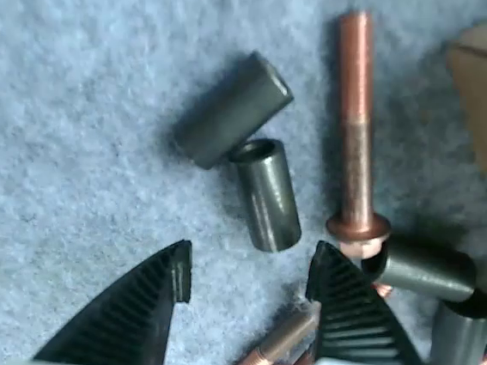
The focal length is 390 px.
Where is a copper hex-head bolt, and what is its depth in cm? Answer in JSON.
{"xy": [360, 229], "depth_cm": 12.5}
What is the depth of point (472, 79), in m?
0.10
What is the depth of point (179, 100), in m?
0.12
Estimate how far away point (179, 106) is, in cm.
12.1
